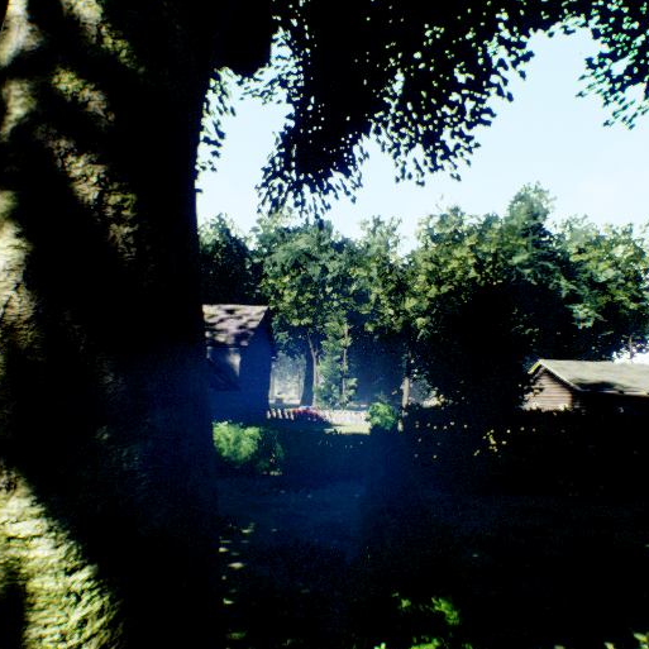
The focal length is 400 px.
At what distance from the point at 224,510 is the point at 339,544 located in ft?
13.0

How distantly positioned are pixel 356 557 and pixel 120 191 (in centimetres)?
894

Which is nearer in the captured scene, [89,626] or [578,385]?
[89,626]

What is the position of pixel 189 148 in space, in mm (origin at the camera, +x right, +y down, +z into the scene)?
(-908, -1179, 2771)

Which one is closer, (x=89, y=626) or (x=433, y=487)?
(x=89, y=626)

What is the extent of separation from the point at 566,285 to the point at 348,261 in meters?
36.9

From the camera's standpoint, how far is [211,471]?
8.88 ft

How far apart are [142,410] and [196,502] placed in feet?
2.28

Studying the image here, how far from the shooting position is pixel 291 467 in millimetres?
17062

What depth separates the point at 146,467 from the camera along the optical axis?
2.06 meters

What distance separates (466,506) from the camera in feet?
43.6

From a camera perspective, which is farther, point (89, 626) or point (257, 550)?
point (257, 550)

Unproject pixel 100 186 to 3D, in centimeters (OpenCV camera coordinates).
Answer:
(-119, -73, 219)

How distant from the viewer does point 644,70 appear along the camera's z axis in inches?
441

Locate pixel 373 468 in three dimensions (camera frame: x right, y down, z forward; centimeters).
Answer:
(120, 348, 963)

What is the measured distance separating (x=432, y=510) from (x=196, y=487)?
5214mm

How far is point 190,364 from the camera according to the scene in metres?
2.52

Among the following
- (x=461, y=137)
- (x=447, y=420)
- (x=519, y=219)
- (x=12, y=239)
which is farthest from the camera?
(x=519, y=219)

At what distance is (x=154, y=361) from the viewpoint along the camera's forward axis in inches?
87.5

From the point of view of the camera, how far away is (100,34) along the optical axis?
2397mm

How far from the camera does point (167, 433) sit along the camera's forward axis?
224cm

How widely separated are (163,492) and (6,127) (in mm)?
2137

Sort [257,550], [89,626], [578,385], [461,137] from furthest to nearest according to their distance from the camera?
1. [578,385]
2. [461,137]
3. [257,550]
4. [89,626]
